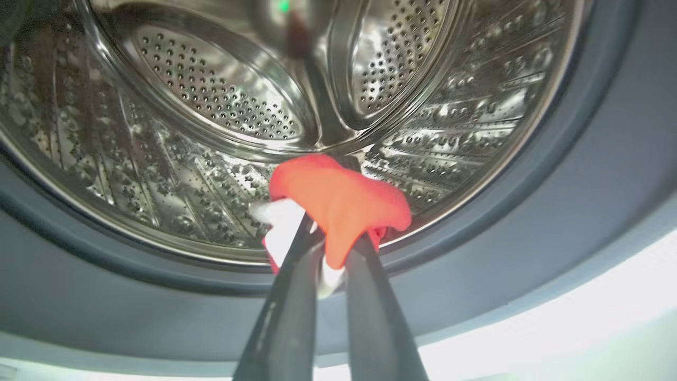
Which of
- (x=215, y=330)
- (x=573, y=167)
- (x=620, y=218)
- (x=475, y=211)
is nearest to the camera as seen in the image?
(x=620, y=218)

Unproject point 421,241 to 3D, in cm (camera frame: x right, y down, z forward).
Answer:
(8.2, 5.5, 25.0)

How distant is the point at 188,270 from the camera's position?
210 mm

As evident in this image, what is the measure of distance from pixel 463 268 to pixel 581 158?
11.1cm

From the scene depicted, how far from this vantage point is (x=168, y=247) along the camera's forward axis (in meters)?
0.21

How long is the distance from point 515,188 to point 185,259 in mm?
271

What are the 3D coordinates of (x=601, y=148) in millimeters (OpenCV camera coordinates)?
(146, -20, 137)

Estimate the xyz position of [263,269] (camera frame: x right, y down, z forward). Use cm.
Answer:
(-6.8, 8.0, 24.3)

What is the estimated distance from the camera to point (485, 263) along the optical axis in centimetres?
19.8

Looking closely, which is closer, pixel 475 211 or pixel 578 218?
pixel 578 218

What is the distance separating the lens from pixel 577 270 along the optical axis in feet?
0.48

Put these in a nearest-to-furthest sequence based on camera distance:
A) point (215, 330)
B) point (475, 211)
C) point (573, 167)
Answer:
1. point (573, 167)
2. point (215, 330)
3. point (475, 211)

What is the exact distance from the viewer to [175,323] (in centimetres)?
17.5

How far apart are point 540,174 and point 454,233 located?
8.2 centimetres

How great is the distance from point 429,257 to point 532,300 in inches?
3.33

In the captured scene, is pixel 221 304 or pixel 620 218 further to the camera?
pixel 221 304

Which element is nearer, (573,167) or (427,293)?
(573,167)

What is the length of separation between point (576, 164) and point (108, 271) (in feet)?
0.99

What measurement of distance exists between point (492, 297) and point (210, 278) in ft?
0.72

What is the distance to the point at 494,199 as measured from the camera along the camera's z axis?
21.6cm

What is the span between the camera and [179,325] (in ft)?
0.58

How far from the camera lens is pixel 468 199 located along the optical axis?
9.22 inches

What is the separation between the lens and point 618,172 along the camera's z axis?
12.7cm
